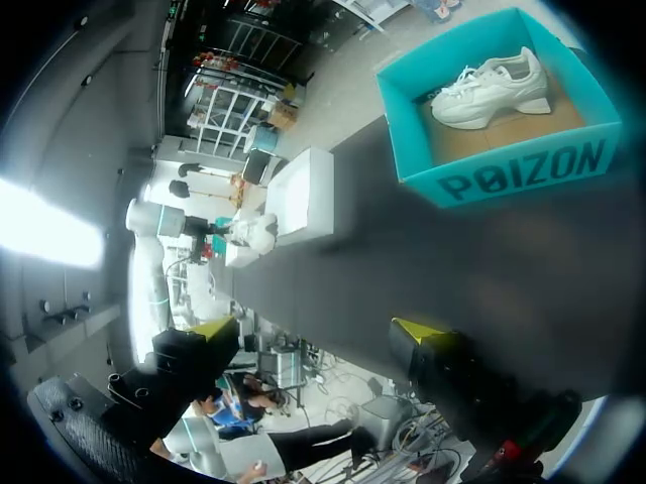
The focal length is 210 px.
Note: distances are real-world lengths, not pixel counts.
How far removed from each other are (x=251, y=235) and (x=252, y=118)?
412.2 centimetres

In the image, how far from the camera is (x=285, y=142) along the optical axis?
3.180m

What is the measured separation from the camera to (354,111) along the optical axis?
1.812m

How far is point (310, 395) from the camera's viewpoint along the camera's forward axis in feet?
6.229

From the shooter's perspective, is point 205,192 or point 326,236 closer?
point 326,236

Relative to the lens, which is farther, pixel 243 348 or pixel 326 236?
pixel 243 348

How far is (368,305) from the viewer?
516mm

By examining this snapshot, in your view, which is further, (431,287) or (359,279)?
(359,279)

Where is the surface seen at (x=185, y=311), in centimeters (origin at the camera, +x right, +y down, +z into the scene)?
(-99.9, 51.7, 134.4)

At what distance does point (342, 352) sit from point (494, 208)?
53.7cm

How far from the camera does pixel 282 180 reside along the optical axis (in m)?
0.920

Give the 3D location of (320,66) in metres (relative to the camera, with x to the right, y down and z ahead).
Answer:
(0.066, -2.847, 2.544)

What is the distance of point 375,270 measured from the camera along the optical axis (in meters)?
0.512

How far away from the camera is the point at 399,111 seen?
1.114 ft

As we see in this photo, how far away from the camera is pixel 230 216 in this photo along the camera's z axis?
4514 millimetres

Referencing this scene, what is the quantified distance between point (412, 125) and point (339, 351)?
2.041 ft

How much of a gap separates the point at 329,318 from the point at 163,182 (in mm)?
4979

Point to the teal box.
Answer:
[504,171]
